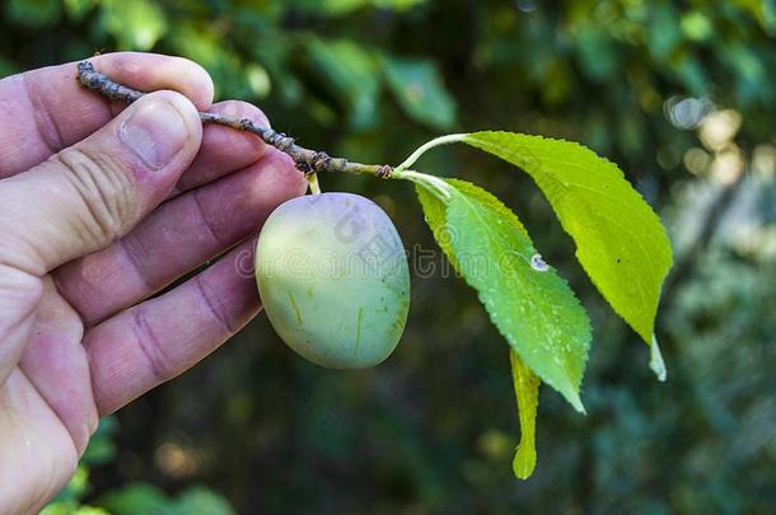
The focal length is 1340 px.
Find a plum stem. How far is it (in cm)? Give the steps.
Position in the image: (241, 125)
Opposite edges: (78, 74), (386, 178)
Size in pixels = √((386 - 78)² + (178 - 74)²) = 325 px
Physical size ≈ 8.1 cm
Depth = focal length · physical size / size in pixels = 1340 · 8.1 / 325 = 33.4 cm
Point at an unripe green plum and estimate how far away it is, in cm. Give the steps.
Position in the image: (333, 279)
Opposite edges: (304, 196), (365, 366)
Size in pixels = √((365 - 304)² + (366 - 196)²) = 181 px
Physical size ≈ 4.3 cm
Depth = focal length · physical size / size in pixels = 1340 · 4.3 / 181 = 31.8 cm
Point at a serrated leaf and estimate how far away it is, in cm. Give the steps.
Position in the image: (512, 284)
Opposite edges: (425, 185), (583, 411)
Size in pixels = √((583 - 425)² + (411 - 185)²) = 276 px
Physical size ≈ 6.3 cm
Depth = focal length · physical size / size in pixels = 1340 · 6.3 / 276 = 30.6 cm
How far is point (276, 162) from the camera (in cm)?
35.6
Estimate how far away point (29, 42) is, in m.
0.457
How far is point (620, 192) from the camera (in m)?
0.316
